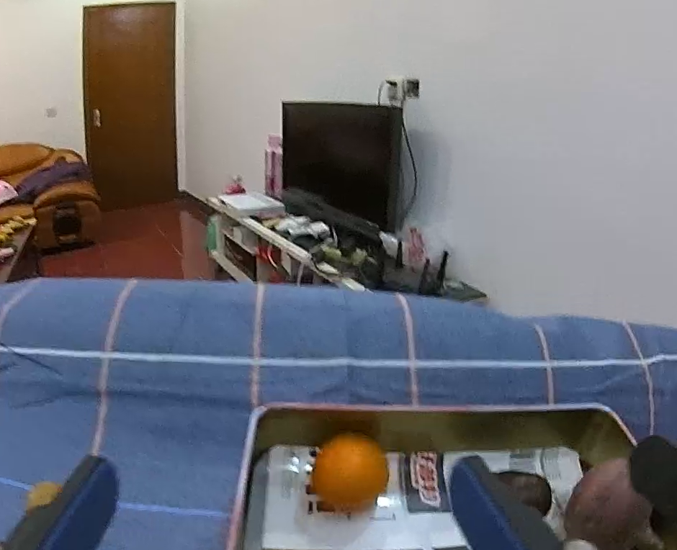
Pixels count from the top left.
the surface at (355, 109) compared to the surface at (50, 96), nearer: The surface at (355, 109).
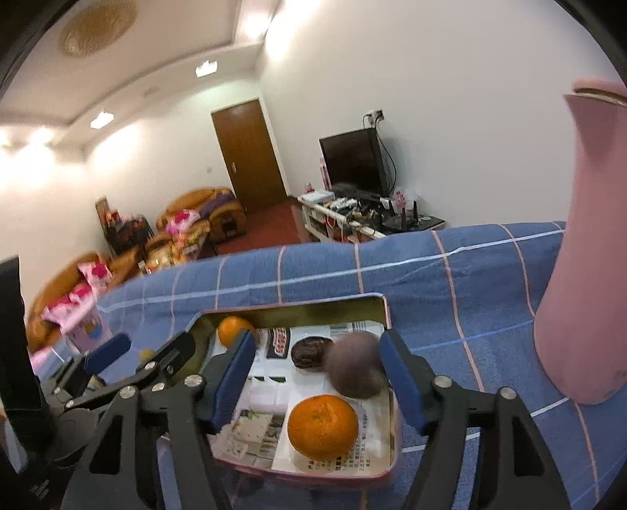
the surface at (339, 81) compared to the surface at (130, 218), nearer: The surface at (339, 81).
